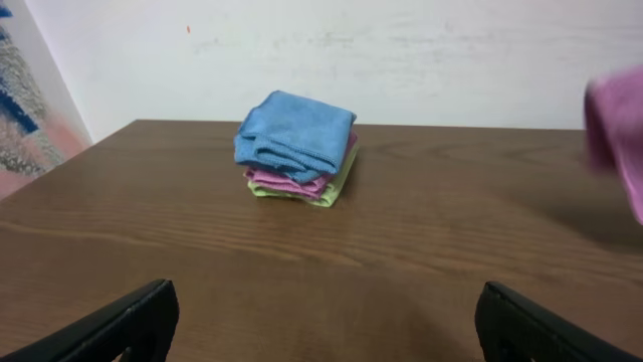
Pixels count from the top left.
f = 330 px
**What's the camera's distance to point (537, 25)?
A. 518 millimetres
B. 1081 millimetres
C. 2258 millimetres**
A

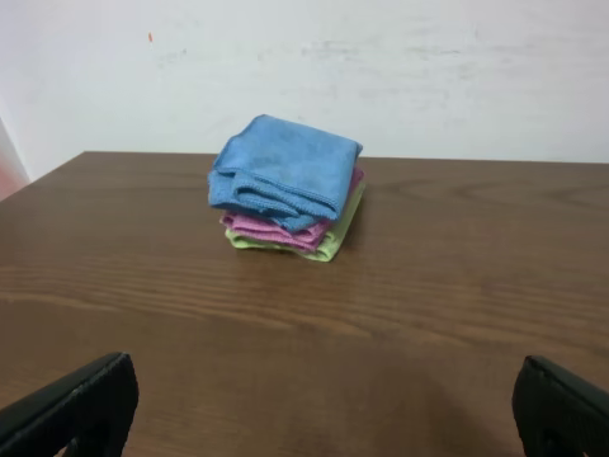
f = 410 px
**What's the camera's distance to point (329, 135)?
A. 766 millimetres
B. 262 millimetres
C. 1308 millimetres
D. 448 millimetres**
D

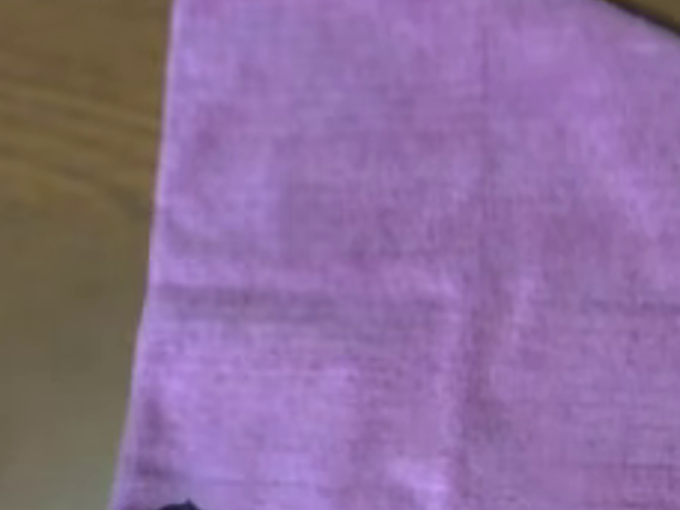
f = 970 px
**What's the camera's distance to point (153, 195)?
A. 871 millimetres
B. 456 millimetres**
B

